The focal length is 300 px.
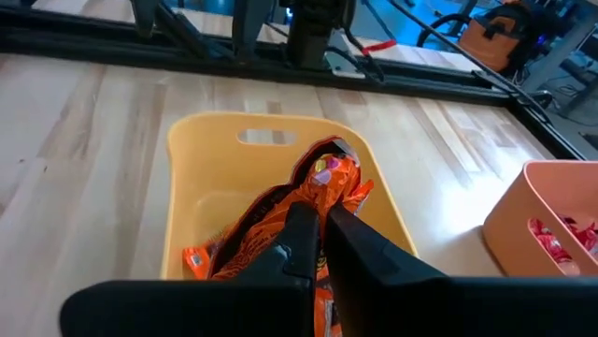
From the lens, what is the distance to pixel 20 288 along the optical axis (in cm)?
18.4

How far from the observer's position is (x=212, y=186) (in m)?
0.250

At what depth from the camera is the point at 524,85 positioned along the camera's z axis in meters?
2.451

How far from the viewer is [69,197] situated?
0.232m

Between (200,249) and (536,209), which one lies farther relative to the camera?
(536,209)

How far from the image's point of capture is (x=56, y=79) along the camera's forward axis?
0.317 m

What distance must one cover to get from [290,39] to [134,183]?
26.4 centimetres

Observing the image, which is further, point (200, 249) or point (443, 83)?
point (443, 83)

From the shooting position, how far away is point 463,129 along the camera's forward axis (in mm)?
434

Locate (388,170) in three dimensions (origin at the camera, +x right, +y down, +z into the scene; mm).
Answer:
(100, 4, 336)

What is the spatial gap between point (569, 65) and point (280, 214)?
132.81 inches

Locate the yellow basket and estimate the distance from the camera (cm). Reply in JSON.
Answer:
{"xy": [192, 187], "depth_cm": 23.4}

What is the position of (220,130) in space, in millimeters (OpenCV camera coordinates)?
(-56, -27, 223)

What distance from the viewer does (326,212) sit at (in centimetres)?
9.7

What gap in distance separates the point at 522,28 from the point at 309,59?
2839 millimetres

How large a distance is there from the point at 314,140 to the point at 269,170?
0.045m

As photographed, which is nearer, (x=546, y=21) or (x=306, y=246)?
(x=306, y=246)

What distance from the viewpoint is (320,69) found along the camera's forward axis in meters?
0.412
